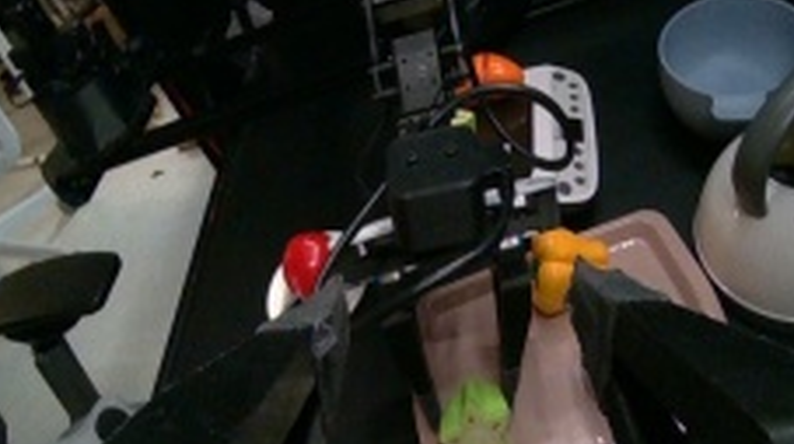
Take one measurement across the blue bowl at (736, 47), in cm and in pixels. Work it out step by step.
Real span ≈ 14.4 cm
Opposite edges: (671, 108), (777, 2)
Span in pixels = √((777 − 671)² + (108 − 2)²) = 150 px
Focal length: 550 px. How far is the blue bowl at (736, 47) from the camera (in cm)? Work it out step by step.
Depth = focal length × real span ÷ span in pixels = 550 × 14.4 ÷ 150 = 52.8 cm
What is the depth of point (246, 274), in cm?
59.6
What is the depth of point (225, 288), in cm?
59.2
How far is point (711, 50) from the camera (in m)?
0.57
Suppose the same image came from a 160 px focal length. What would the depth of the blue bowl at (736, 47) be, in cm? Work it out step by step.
Depth = focal length × real span ÷ span in pixels = 160 × 14.4 ÷ 150 = 15.4 cm
